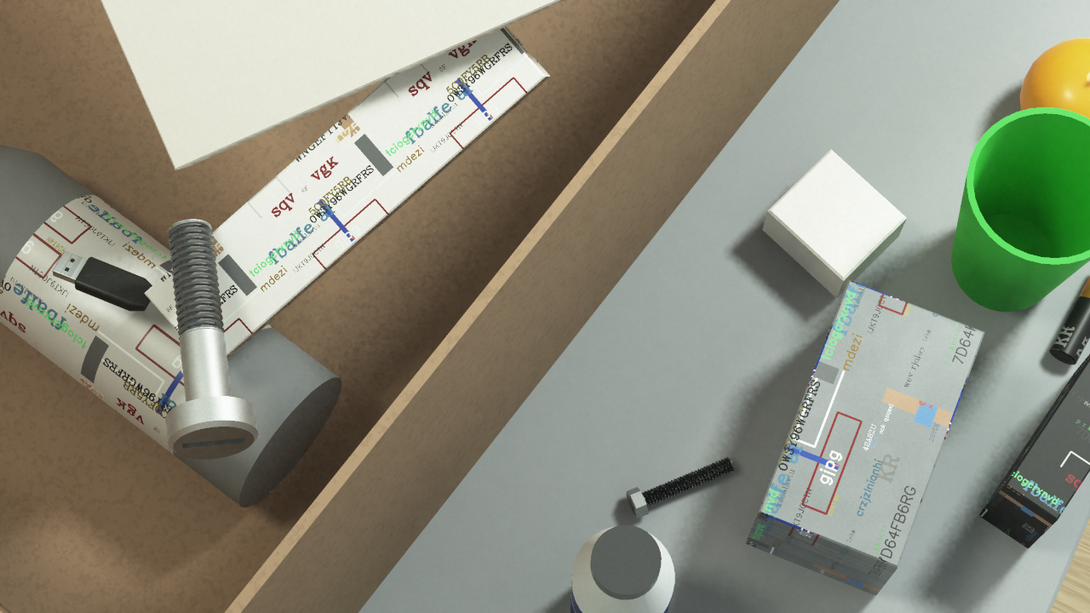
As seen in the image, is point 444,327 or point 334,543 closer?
point 334,543

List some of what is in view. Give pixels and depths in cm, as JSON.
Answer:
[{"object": "block", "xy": [834, 223], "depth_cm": 115.5}, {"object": "bolt", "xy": [203, 354], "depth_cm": 100.2}]

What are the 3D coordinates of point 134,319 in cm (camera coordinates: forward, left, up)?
(109.2, 19.0, -0.6)

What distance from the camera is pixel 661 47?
121.2cm

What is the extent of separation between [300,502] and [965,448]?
32.5 cm

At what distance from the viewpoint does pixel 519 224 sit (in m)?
1.185

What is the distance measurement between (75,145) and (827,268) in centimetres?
38.4

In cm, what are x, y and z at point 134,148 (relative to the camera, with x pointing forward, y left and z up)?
(119.7, 20.8, 8.0)

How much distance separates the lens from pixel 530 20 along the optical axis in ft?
3.990

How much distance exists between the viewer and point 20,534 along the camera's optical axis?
114.0 cm

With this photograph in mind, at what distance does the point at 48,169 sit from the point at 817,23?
39.4 centimetres

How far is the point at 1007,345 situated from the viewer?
3.835 feet

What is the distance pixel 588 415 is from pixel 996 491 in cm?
20.0

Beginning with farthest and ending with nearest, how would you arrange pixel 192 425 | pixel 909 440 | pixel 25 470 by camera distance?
pixel 25 470
pixel 909 440
pixel 192 425

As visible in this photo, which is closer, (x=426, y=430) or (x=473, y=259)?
(x=426, y=430)

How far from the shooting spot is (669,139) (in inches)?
41.71

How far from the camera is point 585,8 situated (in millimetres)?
1218

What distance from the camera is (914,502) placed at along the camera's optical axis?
1.069 m
